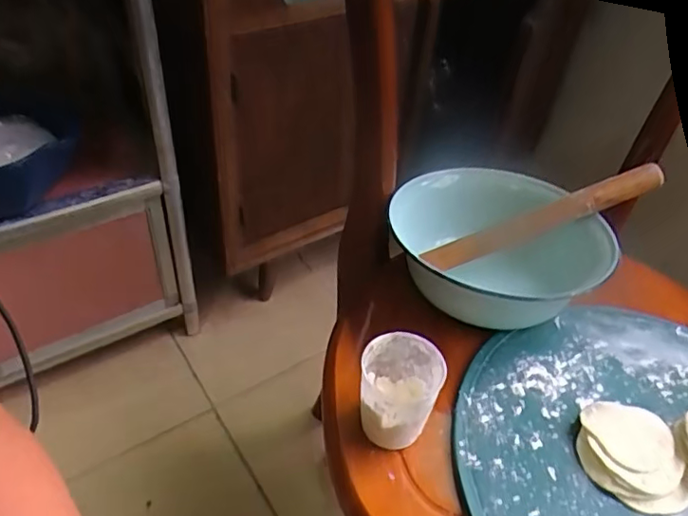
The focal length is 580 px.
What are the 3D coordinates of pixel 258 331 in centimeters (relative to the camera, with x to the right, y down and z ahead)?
(-15.6, 13.4, 105.1)

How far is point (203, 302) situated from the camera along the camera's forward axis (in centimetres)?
109.2

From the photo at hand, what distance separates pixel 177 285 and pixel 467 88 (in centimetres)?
75.3

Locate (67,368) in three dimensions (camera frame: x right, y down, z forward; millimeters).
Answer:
(-433, 173, 903)

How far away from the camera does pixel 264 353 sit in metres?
1.009

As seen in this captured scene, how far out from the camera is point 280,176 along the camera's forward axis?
0.985 m

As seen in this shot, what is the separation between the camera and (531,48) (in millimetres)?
856

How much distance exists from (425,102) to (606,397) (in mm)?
664

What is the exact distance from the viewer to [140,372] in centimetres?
93.2

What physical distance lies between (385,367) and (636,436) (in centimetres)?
20.7

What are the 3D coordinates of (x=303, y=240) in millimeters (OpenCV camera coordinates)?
(-72, -31, 1016)

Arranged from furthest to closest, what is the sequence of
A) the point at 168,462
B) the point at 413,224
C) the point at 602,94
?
the point at 602,94 > the point at 168,462 > the point at 413,224

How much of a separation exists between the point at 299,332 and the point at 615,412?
2.049 ft

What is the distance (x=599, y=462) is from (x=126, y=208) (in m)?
0.653

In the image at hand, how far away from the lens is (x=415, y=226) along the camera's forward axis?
607 millimetres

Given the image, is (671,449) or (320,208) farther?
(320,208)

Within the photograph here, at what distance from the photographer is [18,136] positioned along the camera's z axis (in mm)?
737

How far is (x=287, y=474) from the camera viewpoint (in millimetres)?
894

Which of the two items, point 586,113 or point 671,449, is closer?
point 671,449

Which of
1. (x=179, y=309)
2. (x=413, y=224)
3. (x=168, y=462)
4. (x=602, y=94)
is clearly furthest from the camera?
(x=602, y=94)

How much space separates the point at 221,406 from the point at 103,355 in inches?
8.37

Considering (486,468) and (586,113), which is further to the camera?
(586,113)

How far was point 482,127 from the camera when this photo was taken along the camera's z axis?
99.3 centimetres
